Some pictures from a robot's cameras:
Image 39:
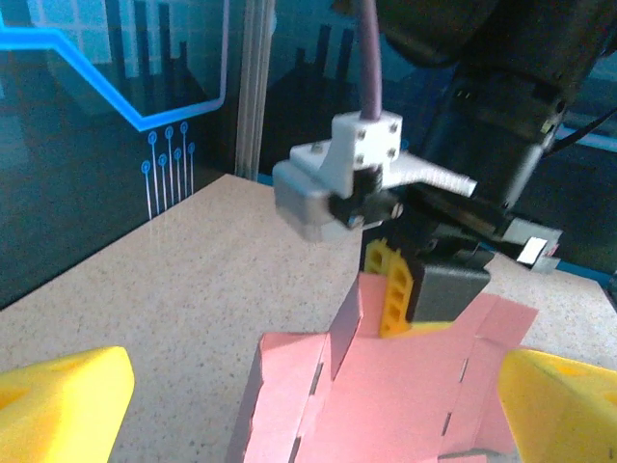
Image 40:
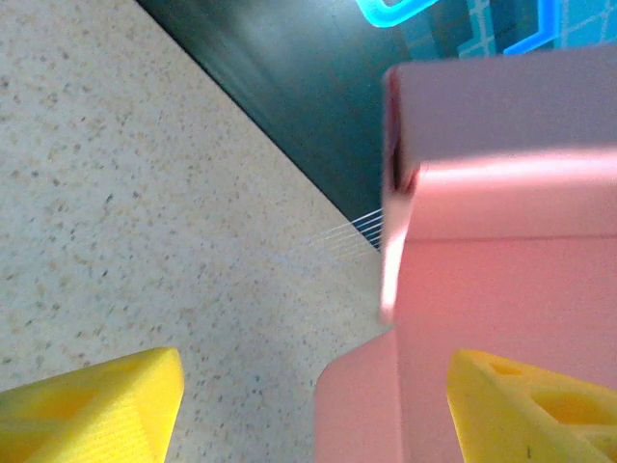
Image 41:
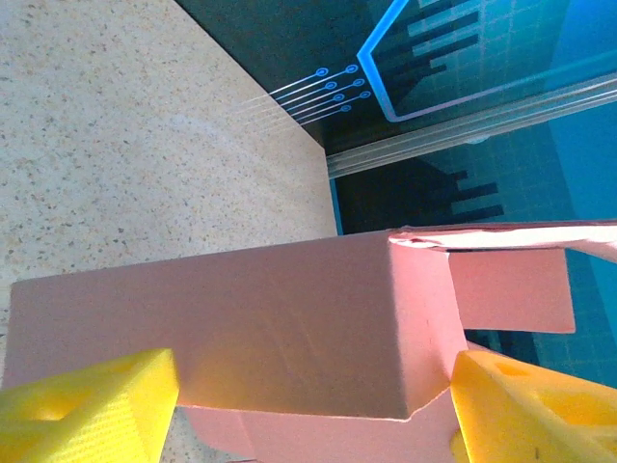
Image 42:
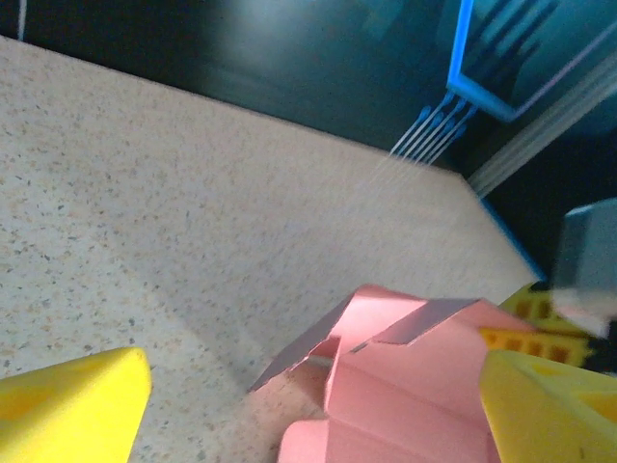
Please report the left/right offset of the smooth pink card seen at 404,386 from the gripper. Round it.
I'd say 0.07m to the right.

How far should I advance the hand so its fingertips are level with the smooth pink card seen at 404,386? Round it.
Looks like 0.15m.

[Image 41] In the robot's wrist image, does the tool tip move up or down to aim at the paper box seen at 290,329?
In the picture, up.

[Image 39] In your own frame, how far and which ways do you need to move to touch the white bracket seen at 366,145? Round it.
0.02m to the right, 0.04m up and 0.06m forward in the gripper frame.

